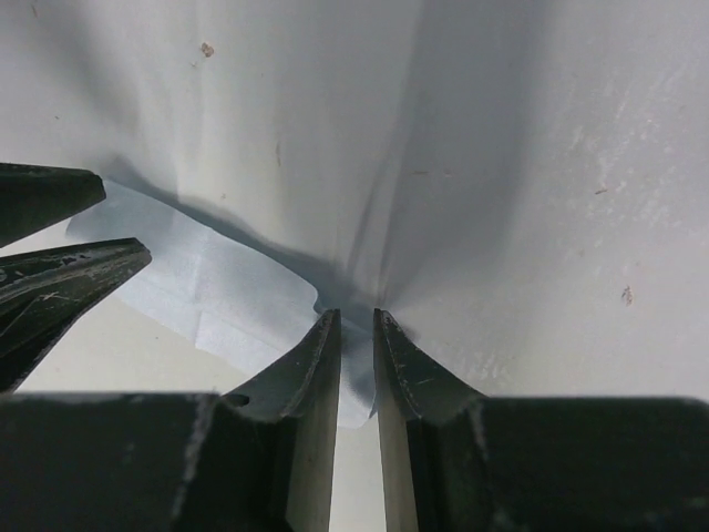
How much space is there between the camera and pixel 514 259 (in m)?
0.130

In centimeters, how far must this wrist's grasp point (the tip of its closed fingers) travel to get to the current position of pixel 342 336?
1.8

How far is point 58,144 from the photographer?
0.167m

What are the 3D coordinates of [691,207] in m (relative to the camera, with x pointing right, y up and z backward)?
(0.084, 0.015, -0.108)

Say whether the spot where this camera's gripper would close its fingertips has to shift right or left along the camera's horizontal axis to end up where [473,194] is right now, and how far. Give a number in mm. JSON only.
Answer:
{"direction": "right", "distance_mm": 34}

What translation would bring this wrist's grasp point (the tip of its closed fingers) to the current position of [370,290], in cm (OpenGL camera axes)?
(0.5, 0.9, -0.3)

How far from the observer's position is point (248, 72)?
0.128 meters

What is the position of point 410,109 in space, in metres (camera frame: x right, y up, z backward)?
(0.014, 0.044, -0.119)

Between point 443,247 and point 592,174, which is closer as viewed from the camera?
point 592,174

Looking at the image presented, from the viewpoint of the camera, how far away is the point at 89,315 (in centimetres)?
21.6

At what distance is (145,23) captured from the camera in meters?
0.131

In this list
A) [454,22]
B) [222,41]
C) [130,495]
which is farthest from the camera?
[222,41]

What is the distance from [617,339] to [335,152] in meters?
0.104

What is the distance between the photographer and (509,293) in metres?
0.136

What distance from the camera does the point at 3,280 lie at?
0.340 feet

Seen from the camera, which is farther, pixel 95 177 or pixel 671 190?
pixel 95 177

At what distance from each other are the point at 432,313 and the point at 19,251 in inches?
7.60

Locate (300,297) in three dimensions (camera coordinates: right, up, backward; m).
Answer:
(-0.022, -0.011, -0.164)

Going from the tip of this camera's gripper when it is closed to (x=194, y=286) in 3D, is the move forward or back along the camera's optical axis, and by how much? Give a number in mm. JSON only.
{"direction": "forward", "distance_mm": 30}

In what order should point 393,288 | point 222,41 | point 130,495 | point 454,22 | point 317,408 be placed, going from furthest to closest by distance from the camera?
1. point 393,288
2. point 222,41
3. point 454,22
4. point 317,408
5. point 130,495

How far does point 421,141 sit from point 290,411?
0.085 meters

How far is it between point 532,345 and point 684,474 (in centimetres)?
11.8

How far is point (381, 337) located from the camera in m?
0.117

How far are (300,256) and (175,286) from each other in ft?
0.213

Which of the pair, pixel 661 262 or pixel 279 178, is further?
pixel 279 178

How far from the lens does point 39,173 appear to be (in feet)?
0.421

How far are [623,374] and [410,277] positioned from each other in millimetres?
74
